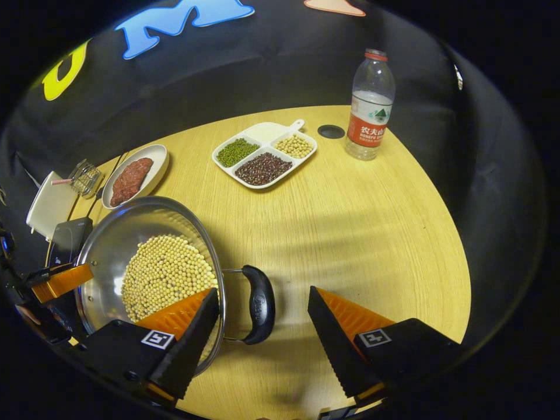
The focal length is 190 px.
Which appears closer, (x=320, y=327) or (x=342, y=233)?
(x=320, y=327)

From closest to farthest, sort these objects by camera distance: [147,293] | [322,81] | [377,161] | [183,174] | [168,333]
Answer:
[168,333] → [147,293] → [377,161] → [183,174] → [322,81]

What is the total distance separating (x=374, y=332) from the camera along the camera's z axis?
0.065 metres

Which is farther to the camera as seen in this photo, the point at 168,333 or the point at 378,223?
the point at 378,223

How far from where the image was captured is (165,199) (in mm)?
194

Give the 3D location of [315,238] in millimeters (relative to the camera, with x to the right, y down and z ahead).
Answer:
(43, 39, 222)

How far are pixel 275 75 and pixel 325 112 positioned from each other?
0.167m

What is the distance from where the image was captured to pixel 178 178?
0.328 metres

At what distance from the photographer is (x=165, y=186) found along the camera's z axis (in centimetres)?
32.1

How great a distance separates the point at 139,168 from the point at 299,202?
38.0 cm

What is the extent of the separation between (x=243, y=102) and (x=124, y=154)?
1.498 ft

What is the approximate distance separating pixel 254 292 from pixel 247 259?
0.300ft

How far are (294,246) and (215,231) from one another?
11.1 centimetres

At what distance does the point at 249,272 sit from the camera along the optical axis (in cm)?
14.0

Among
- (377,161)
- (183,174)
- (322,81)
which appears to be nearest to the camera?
(377,161)

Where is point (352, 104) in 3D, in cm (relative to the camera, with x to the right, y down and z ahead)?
(11.4, -18.1, 22.8)

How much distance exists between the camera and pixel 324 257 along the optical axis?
0.676 ft

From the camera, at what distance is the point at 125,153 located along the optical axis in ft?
1.515

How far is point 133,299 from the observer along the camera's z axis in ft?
0.620

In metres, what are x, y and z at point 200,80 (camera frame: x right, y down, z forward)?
(-0.188, -0.376, 0.333)

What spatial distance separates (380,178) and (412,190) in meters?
0.059

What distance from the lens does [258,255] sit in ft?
0.717

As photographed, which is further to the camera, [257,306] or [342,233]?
[342,233]
